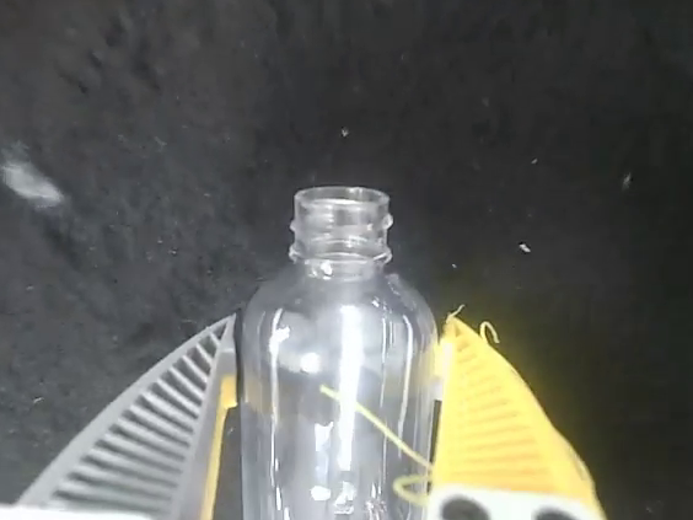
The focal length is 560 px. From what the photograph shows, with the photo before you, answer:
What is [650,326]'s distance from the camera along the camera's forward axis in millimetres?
156

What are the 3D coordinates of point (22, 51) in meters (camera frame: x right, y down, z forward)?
(-0.077, -0.049, 0.129)

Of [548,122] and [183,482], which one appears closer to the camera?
[183,482]

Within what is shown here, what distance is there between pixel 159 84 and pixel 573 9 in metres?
0.097

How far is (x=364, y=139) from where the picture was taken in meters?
0.138

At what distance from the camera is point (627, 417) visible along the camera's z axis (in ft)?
0.544

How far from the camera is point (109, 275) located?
14.8 centimetres

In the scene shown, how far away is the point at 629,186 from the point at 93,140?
0.439 ft

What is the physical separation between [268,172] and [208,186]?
1.6 centimetres

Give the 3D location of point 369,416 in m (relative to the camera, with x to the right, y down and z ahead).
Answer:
(0.004, 0.031, 0.111)

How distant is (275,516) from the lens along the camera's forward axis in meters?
0.118

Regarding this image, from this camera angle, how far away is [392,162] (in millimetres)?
140

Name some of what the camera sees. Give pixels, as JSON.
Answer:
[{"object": "uncapped clear bottle", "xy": [337, 278]}]

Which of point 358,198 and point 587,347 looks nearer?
point 358,198

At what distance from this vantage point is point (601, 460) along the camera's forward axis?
171 mm

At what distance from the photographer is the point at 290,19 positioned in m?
0.128

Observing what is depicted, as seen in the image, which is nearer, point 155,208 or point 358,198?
point 358,198
